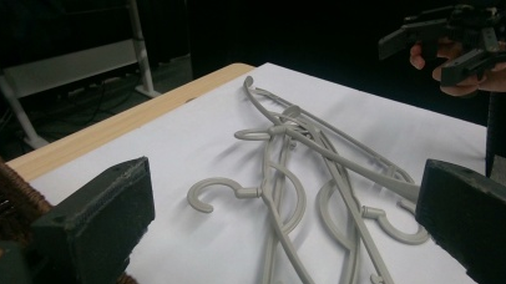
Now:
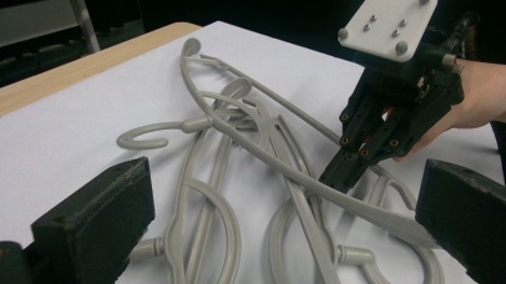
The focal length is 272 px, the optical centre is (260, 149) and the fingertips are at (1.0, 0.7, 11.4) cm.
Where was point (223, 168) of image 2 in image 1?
[286, 159]
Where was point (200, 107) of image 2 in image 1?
[271, 121]
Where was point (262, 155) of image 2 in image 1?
[318, 149]
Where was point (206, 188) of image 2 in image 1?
[280, 167]
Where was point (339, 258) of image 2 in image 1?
[363, 213]
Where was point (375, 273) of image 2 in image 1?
[386, 222]
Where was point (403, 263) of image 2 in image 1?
[404, 218]
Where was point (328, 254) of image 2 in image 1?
[356, 209]
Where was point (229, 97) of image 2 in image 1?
[288, 116]
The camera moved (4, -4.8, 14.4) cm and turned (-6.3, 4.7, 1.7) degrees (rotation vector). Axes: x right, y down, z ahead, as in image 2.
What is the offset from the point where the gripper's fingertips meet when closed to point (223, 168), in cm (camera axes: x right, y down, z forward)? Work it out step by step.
In image 1: (286, 159)
Lens distortion: small
With the camera's turn undone = (286, 159) rotated by (6.3, -4.7, -1.7) degrees = (263, 129)
Shift in x = 263 - 223 = 40 px
Pixels from centre = 263 - 260 = 3 px
Depth = (focal length * move right - pixels from centre * move ahead) / shift = (272 * 4 - 3 * 14.4) / 40 = (1088 - 43.2) / 40 = 1044.8 / 40 = 26.1 cm
Right of the camera = (x - centre x) * depth / focal length = (223 - 260) * 26.1 / 272 = -3.6 cm
Down from the camera = (y - centre y) * depth / focal length = (168 - 149) * 26.1 / 272 = 1.8 cm
Offset = (right, down, depth) - fingertips = (-3.6, 1.8, 26.1) - (1.0, 0.7, 11.4) = (-4.6, 1.1, 14.7) cm
Would closing now pinch that exact spot? no
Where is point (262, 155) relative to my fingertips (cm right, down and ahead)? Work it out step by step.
In image 1: (318, 149)
Lens distortion: small
With the camera's turn undone = (318, 149) rotated by (6.3, -4.7, -1.7) degrees = (295, 118)
Shift in y = 118 - 155 = -37 px
Pixels from centre = 118 - 149 = -31 px
Depth = (focal length * move down - pixels from centre * move ahead) / shift = (272 * (-4.8) - (-31) * 14.4) / (-37) = (-1305.6 - (-446.4)) / (-37) = -859.2 / (-37) = 23.2 cm
Right of the camera = (x - centre x) * depth / focal length = (262 - 260) * 23.2 / 272 = 0.2 cm
Down from the camera = (y - centre y) * depth / focal length = (155 - 149) * 23.2 / 272 = 0.5 cm
Offset = (right, down, depth) - fingertips = (0.2, 0.5, 23.2) - (1.0, 0.7, 11.4) = (-0.8, -0.2, 11.8) cm
Would closing now pinch that exact spot? no
